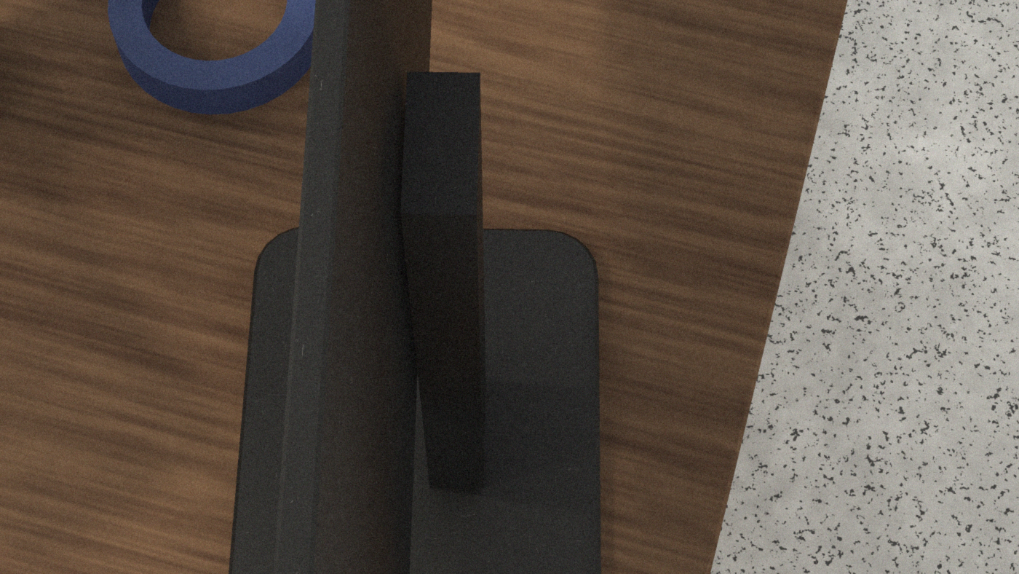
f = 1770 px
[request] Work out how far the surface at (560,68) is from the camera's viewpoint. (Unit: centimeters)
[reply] 93.6
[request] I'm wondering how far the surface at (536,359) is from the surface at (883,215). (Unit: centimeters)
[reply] 96.4
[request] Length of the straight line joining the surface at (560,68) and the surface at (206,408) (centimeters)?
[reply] 25.9
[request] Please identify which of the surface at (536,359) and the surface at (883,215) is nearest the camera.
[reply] surface at (536,359)
